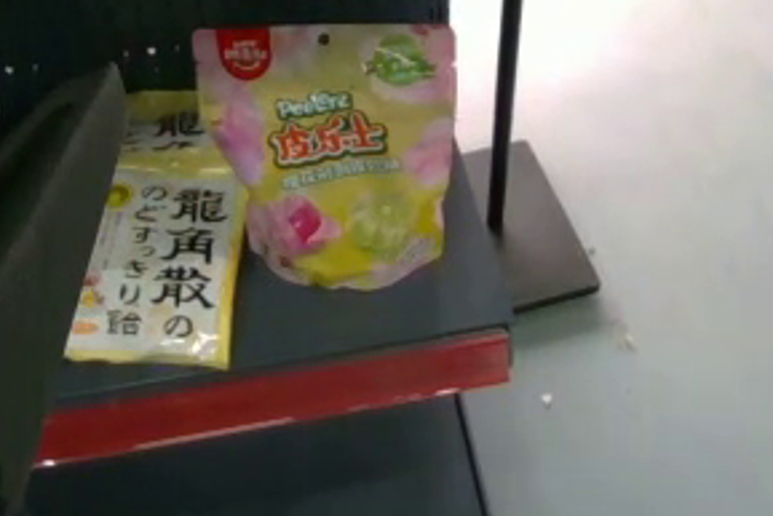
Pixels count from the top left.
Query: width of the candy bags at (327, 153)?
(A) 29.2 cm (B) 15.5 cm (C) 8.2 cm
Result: (B)
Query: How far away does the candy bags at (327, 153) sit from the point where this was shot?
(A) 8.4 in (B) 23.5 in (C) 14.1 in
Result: (B)
